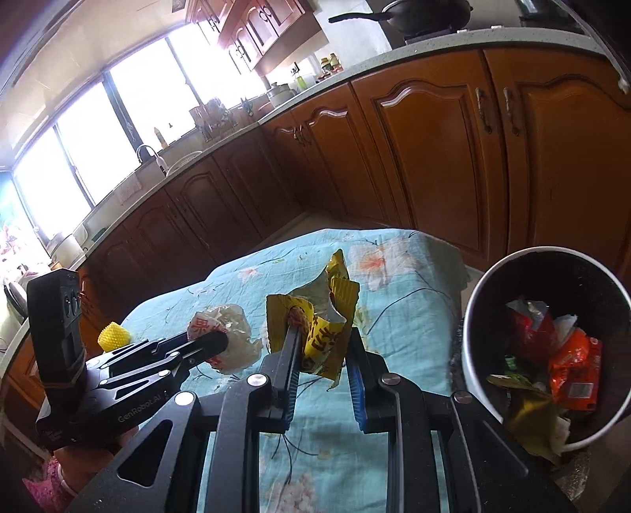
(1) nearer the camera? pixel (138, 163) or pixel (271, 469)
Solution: Closer: pixel (271, 469)
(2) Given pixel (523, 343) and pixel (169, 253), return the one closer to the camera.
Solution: Pixel (523, 343) is closer.
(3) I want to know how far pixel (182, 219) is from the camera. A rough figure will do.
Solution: 1329 mm or so.
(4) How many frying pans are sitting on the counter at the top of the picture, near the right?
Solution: There is one frying pan there.
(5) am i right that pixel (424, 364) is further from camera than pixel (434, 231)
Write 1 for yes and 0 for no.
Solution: 0
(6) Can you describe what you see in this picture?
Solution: In a kitchen with brown wooden cabinets, black grippers are near crumpled wrappers over a blue floral cloth, with a bin holding more wrappers on the right.
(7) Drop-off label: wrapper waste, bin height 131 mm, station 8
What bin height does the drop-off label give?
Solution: 131 mm
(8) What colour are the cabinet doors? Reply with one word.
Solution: Brown
